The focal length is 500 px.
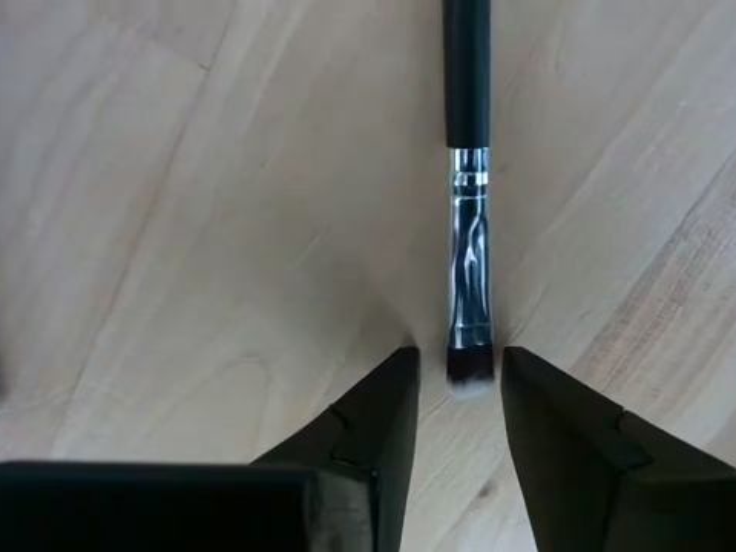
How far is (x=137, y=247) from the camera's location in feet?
0.263

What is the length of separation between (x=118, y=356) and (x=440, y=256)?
0.057 m

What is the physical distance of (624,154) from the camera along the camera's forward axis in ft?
0.238

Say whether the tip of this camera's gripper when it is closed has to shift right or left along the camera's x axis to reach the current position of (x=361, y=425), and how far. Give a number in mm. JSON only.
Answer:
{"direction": "left", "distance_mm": 21}

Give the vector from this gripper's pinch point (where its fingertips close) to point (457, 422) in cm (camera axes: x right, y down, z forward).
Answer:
(-0.3, 0.6, -1.9)

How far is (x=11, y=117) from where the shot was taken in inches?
2.91

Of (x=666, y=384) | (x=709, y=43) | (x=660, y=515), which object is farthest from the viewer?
(x=666, y=384)

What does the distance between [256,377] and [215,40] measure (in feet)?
0.174

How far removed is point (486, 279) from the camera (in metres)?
0.081

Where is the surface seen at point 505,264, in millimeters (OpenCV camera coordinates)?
(22, -2, 80)

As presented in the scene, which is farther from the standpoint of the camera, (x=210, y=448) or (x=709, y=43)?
(x=210, y=448)

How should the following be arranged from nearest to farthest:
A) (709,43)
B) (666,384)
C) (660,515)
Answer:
(660,515) < (709,43) < (666,384)

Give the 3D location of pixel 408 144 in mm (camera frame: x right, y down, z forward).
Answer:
(6, -19, 73)

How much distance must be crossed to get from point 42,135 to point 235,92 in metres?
0.029

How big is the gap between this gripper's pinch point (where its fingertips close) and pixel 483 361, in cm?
2.4

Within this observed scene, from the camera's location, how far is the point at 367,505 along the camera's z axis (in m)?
0.054

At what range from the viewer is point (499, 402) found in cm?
8.8

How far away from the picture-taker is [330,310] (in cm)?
8.3

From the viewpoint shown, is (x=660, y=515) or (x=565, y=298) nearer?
(x=660, y=515)

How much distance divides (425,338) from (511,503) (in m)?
0.040

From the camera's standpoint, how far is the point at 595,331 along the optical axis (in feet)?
0.273

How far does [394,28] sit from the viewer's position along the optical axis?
0.223 ft

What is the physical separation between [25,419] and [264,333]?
0.046m

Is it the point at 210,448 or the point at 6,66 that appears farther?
the point at 210,448

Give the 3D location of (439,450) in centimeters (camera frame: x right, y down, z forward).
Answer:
(1.3, 3.2, 9.0)
